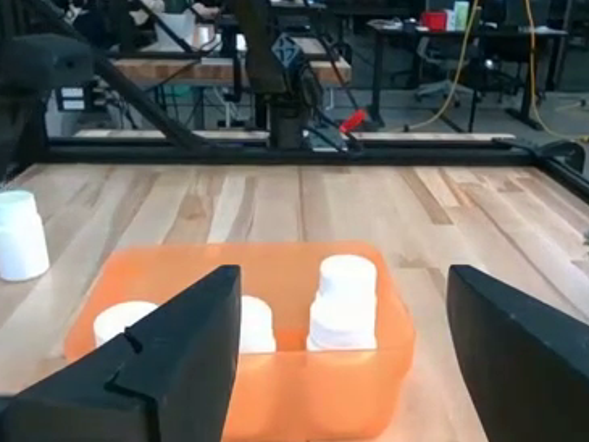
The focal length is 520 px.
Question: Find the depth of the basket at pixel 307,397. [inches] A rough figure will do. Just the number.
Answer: 11

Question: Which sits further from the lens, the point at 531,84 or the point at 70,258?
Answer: point at 531,84

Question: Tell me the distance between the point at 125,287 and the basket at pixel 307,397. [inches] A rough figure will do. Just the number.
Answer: 6

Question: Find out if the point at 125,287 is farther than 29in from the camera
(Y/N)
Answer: N

